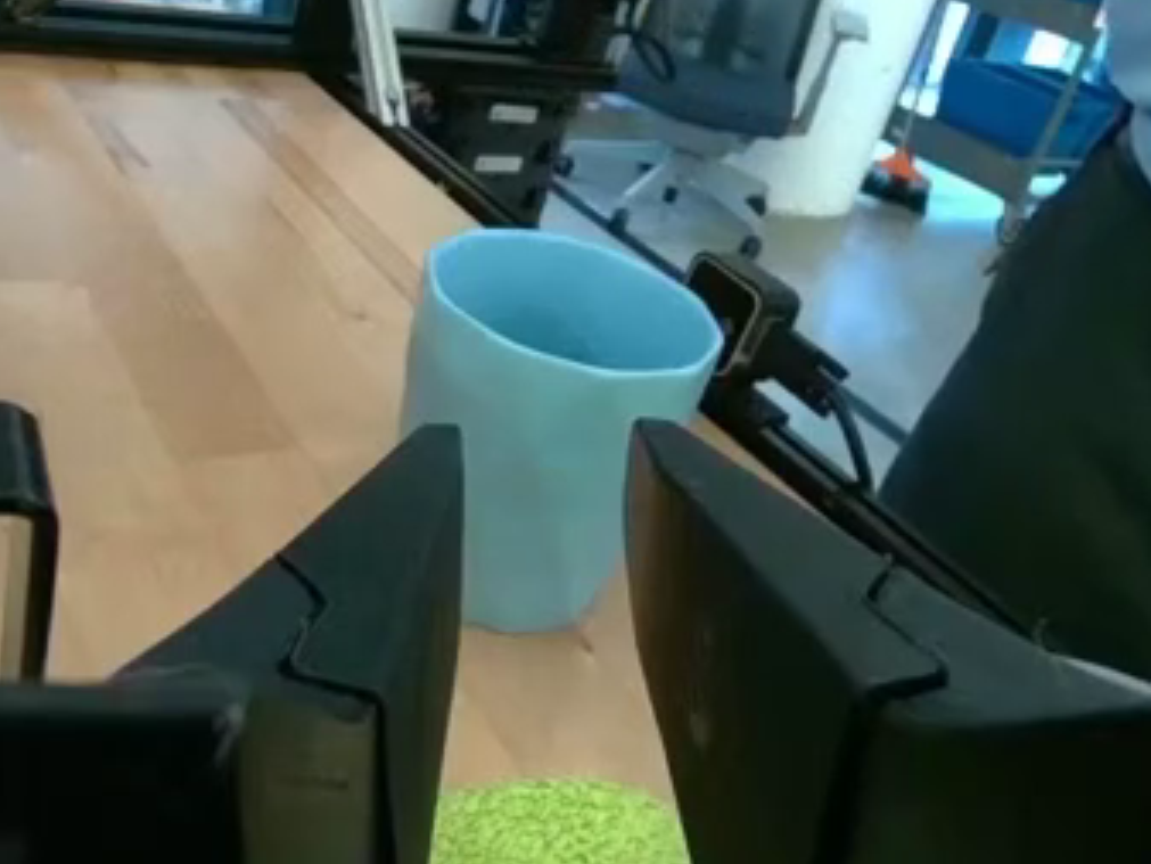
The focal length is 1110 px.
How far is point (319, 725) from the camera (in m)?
0.04
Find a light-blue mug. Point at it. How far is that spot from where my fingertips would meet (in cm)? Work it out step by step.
Where the fingertips would meet: at (542, 468), depth ≈ 11.0 cm
Light-blue mug: at (561, 387), depth ≈ 29.0 cm
Ahead = object depth - fingertip depth = 29.0 - 11.0 = 18.0 cm
Right of the fingertips ≈ 2.2 cm
Down from the fingertips ≈ 1.1 cm
Total distance = √(ahead² + right² + down²) = √(18.0² + 2.2² + 1.1²) = 18.2 cm
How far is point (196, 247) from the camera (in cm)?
51.1
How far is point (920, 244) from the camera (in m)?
3.37
